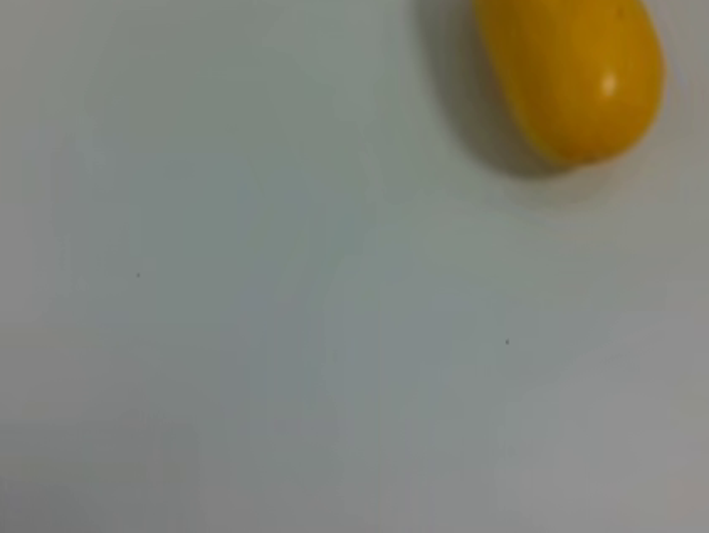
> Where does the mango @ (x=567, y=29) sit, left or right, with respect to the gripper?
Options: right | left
right
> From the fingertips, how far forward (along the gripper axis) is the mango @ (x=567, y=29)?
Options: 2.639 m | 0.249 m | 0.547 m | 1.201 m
0.249 m
